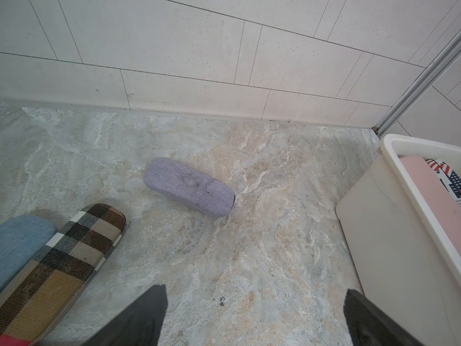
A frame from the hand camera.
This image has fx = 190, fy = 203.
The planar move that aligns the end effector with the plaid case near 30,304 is 23.9 centimetres to the left and 11.0 centimetres down.
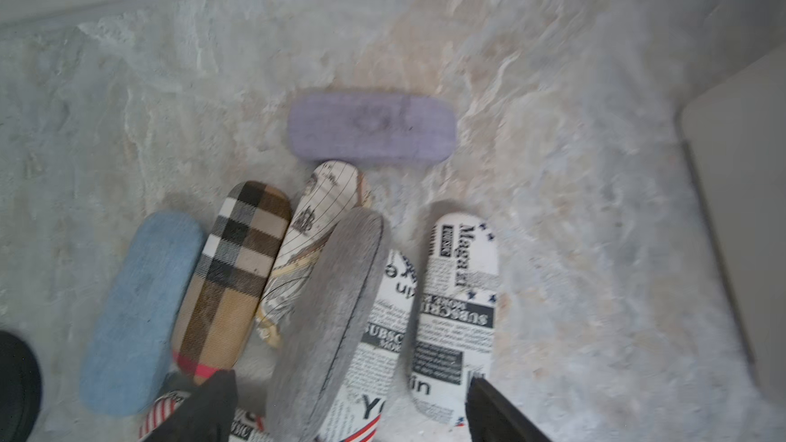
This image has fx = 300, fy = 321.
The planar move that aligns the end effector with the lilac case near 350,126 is 0.4 centimetres to the left and 2.5 centimetres up.
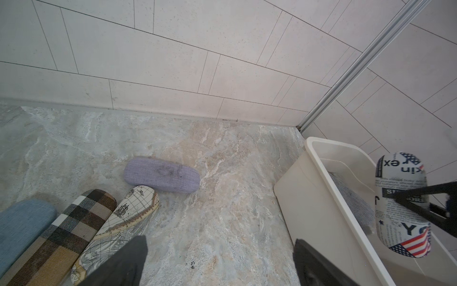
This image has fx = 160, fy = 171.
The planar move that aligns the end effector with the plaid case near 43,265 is 23.1 centimetres to the left and 12.9 centimetres down.
